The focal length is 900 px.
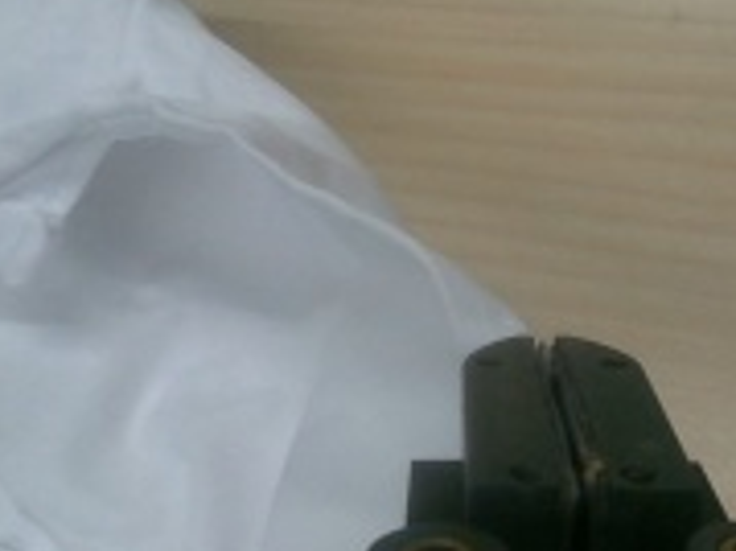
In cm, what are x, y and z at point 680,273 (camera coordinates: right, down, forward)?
(6.7, -0.1, 18.7)

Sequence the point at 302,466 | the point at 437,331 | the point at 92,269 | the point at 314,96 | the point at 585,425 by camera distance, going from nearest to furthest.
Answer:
1. the point at 585,425
2. the point at 437,331
3. the point at 302,466
4. the point at 92,269
5. the point at 314,96

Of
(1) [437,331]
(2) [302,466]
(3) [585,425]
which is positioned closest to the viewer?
(3) [585,425]

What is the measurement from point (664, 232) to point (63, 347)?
0.140 meters

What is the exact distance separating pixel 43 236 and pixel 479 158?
0.331 ft

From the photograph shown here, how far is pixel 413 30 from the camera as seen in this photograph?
24.2 cm

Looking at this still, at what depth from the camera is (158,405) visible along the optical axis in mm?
205

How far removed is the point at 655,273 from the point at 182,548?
117mm

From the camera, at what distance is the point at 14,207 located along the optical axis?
20.9 centimetres

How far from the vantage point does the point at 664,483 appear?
0.239 ft

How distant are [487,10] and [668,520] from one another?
7.35 inches

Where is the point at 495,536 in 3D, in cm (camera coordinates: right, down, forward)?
(1.1, 2.2, 7.5)

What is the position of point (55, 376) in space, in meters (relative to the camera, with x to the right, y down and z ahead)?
(-0.072, 0.024, 0.214)

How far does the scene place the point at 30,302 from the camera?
21.7 cm

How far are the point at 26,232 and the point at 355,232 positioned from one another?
8.5 cm

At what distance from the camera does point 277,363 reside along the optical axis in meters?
0.196

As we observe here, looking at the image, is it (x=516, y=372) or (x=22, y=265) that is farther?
(x=22, y=265)

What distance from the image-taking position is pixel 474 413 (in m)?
0.088

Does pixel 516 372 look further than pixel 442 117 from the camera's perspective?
No

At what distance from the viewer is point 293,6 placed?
0.260 metres

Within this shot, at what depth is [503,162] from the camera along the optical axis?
0.214 m

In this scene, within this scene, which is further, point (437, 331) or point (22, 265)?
point (22, 265)
